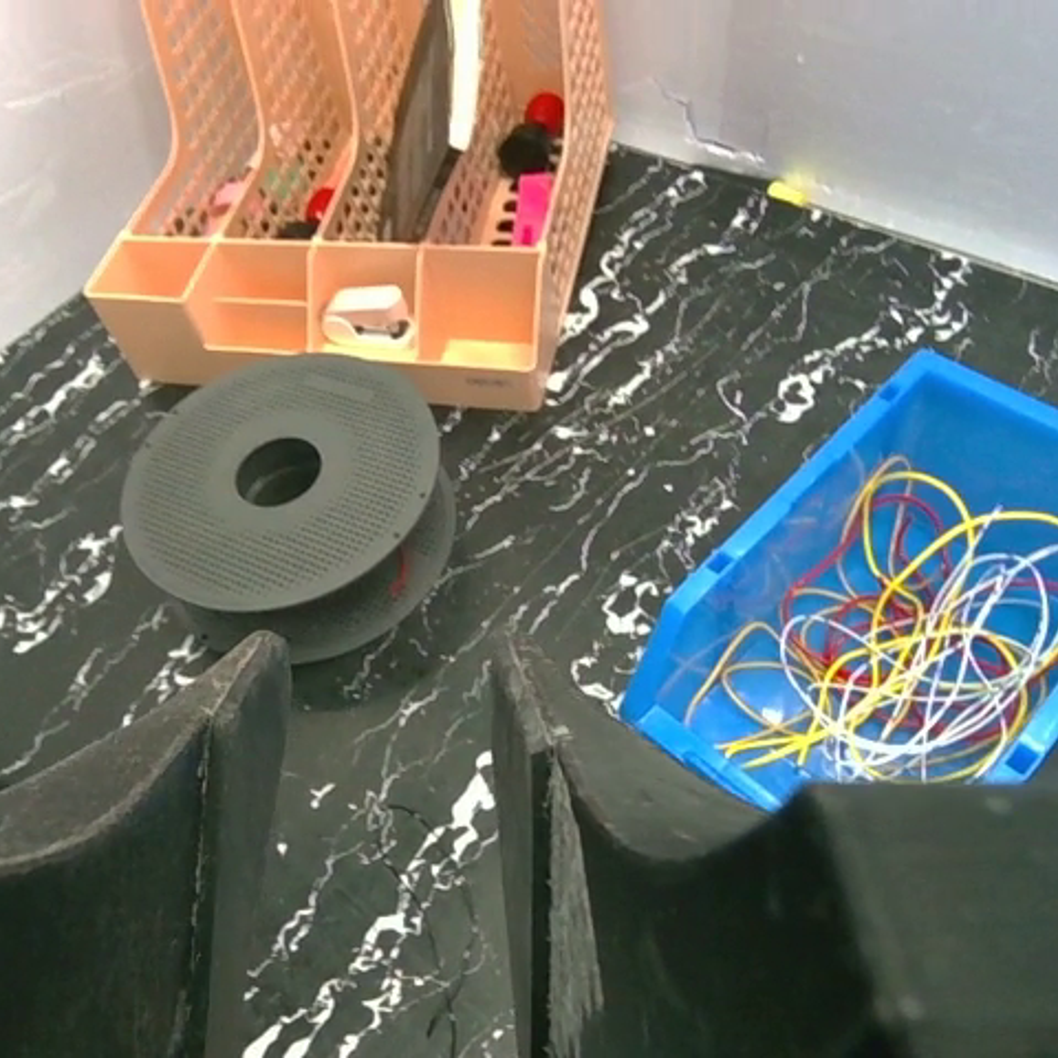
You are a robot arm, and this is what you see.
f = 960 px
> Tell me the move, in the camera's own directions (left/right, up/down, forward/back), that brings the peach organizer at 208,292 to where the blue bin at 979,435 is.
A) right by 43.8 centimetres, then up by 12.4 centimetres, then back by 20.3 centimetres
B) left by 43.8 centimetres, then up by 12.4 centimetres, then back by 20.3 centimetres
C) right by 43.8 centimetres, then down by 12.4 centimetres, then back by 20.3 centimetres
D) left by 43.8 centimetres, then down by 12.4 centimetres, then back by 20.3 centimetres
C) right by 43.8 centimetres, then down by 12.4 centimetres, then back by 20.3 centimetres
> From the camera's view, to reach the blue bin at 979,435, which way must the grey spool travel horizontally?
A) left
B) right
B) right
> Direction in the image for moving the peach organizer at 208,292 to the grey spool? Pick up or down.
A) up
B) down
B) down
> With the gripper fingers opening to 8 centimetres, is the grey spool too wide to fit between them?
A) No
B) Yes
B) Yes
